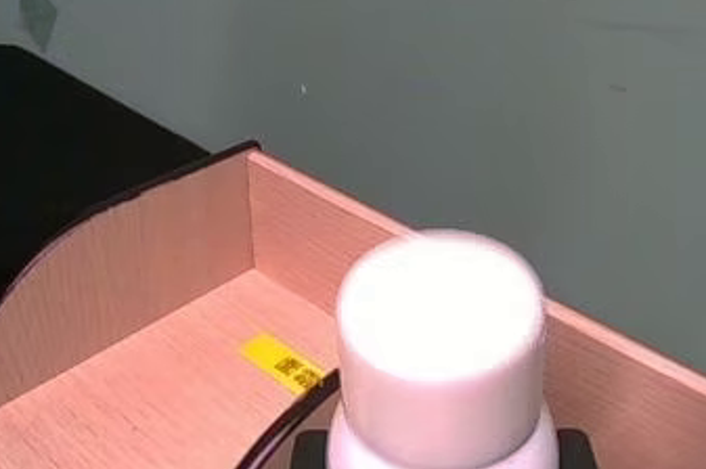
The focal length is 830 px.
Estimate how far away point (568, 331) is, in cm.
23.6
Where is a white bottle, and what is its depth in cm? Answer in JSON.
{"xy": [443, 440], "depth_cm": 12.3}
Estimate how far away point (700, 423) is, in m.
0.217
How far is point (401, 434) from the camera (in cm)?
12.4
